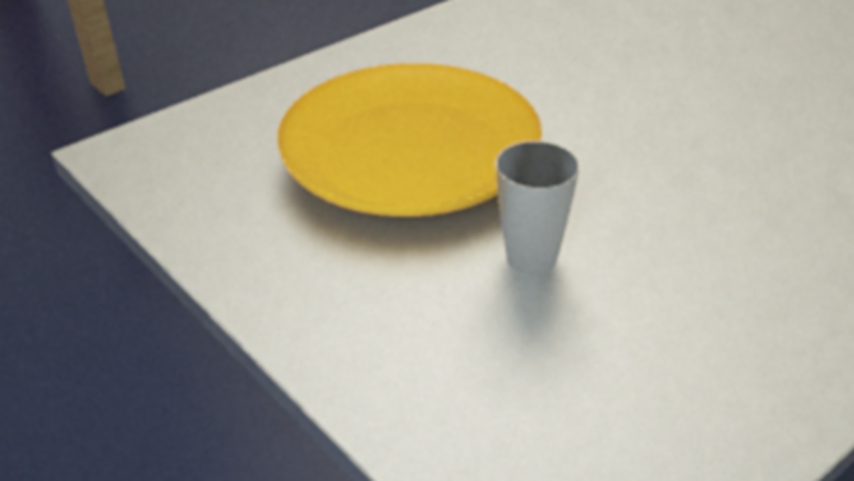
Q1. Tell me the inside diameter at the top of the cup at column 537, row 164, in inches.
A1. About 2.7 inches.

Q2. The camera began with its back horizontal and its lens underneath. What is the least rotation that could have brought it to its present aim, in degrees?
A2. About 51°.

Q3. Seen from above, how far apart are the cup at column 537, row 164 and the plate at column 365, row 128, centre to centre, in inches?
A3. About 8.1 inches.

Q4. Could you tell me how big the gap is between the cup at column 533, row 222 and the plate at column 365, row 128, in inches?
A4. About 1.6 inches.

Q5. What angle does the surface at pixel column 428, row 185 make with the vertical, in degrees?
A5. About 90°.

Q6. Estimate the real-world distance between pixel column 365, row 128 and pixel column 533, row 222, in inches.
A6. About 11.9 inches.

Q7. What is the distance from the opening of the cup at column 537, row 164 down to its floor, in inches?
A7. About 4.0 inches.

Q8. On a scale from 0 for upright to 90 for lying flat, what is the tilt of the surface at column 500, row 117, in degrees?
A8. About 69°.

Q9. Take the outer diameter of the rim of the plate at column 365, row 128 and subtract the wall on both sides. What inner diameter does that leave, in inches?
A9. About 10.7 inches.

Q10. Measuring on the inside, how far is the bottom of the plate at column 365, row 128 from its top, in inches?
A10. About 1.1 inches.

